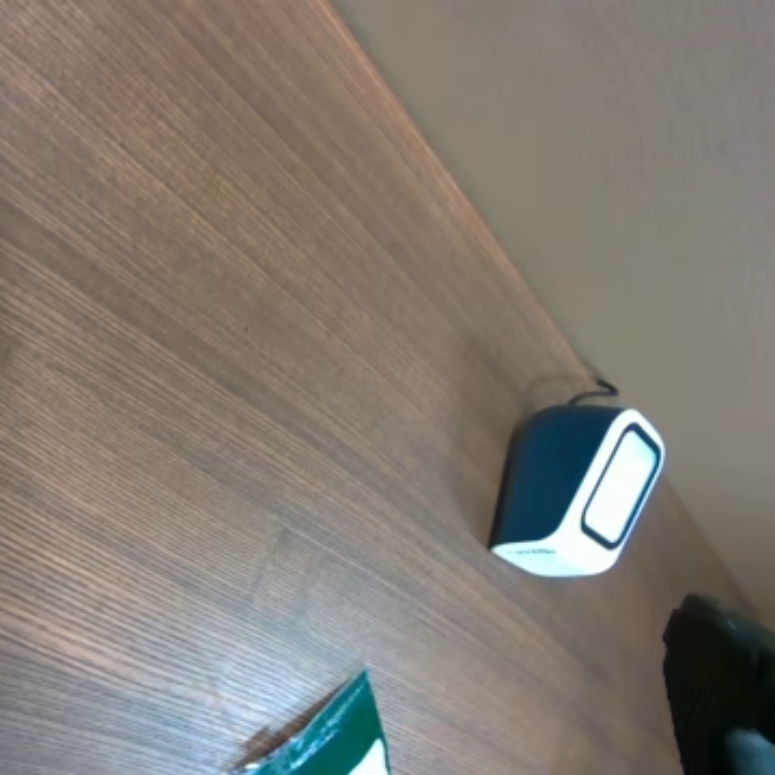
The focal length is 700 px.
from the camera's view, the large green packet is, relative to the white barcode scanner, on the left.
Toward the large green packet, the white barcode scanner must move in the image in this vertical direction: down.
